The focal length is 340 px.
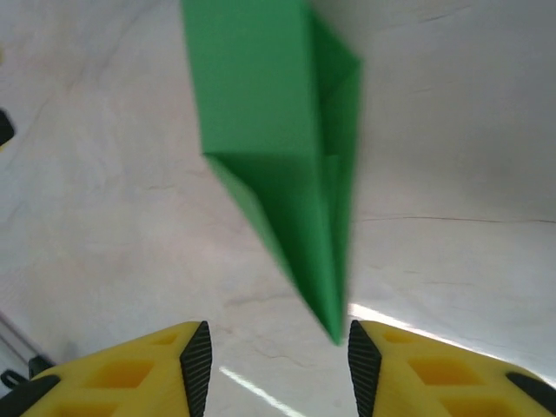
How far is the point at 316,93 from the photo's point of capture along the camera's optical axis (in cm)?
16.4

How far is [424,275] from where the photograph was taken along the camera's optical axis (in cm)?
15.0

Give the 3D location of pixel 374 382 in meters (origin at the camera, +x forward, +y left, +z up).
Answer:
(0.070, -0.021, -0.036)

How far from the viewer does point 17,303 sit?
0.42 m

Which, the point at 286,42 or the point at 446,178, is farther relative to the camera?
the point at 286,42

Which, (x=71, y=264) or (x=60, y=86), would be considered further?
(x=71, y=264)

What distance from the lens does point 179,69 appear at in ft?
0.70

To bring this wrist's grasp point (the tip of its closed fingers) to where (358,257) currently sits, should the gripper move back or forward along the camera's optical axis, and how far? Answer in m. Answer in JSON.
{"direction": "forward", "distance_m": 0.073}

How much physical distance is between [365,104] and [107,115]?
0.20 m

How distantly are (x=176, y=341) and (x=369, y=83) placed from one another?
13.1 centimetres

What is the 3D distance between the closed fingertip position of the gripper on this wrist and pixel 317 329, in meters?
0.10

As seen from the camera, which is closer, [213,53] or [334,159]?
[334,159]

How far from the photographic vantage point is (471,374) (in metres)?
0.06

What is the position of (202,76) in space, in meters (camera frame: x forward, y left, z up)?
(0.198, 0.041, 0.078)

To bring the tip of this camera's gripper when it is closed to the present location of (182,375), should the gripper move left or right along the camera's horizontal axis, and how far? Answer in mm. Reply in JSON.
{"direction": "left", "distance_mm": 20}

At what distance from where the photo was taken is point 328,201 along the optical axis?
167 mm

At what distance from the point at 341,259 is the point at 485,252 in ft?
0.20

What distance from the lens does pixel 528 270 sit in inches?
5.07

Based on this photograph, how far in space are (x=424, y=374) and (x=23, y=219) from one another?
0.43 meters

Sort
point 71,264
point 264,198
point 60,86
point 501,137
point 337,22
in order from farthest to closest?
point 71,264
point 60,86
point 264,198
point 337,22
point 501,137

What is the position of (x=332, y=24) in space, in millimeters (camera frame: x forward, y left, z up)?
(158, -27, 86)

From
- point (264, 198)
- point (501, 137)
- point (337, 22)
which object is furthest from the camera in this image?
point (264, 198)

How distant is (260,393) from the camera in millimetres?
214

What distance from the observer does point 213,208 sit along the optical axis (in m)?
0.21

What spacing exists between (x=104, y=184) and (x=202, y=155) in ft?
0.38

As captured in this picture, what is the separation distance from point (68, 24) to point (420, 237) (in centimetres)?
31.3

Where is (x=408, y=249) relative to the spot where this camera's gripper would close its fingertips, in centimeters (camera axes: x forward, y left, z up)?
(6.0, -5.9, 1.7)
